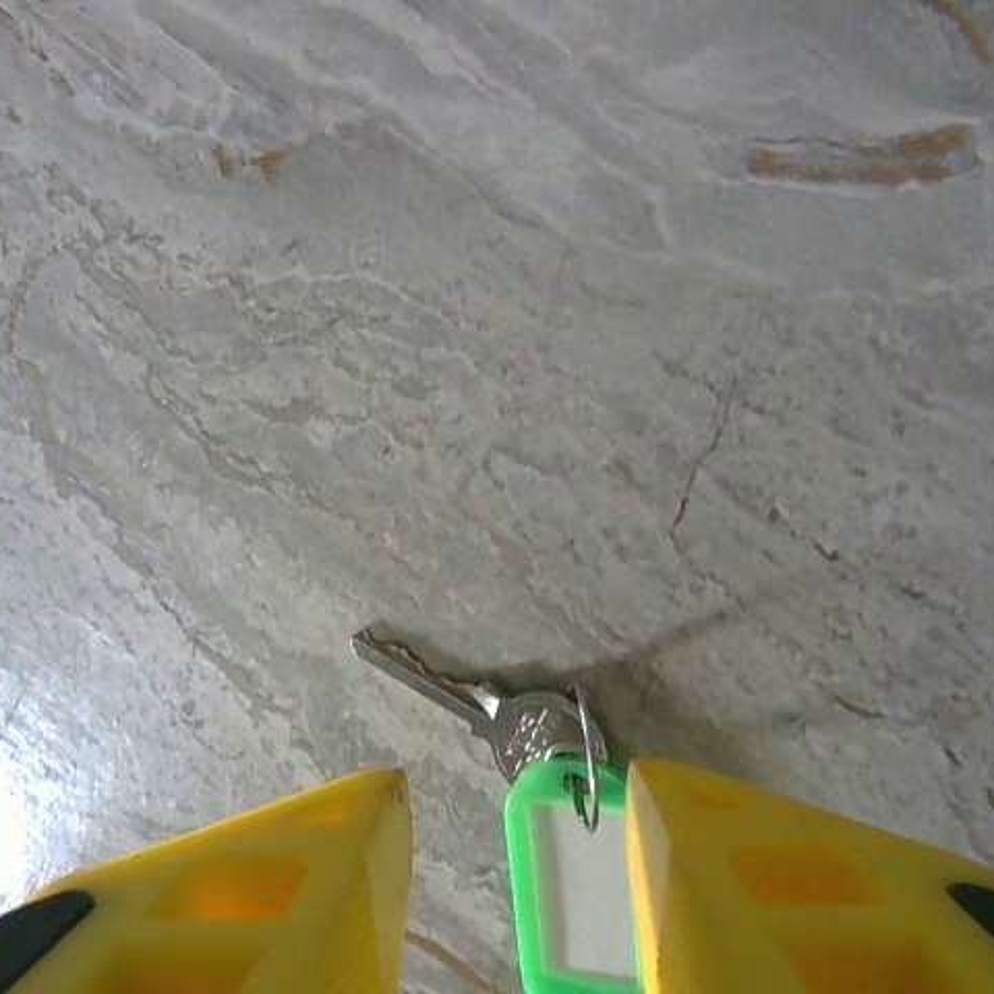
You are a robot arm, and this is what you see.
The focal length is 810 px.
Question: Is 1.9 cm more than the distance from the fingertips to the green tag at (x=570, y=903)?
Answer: no

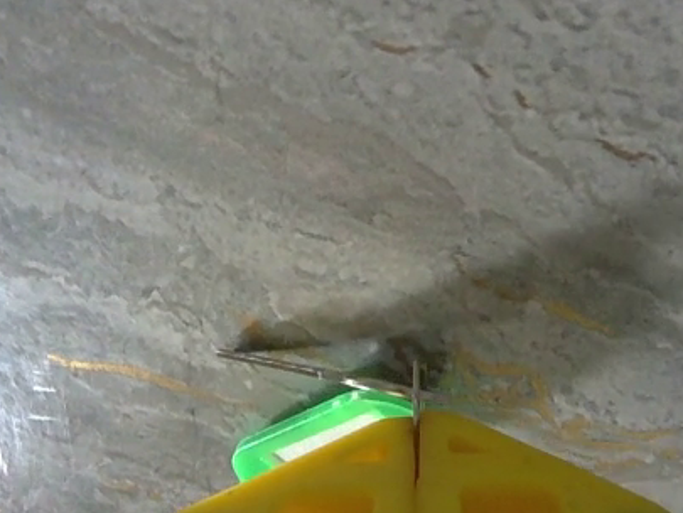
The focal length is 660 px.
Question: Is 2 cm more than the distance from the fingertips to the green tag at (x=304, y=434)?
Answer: no

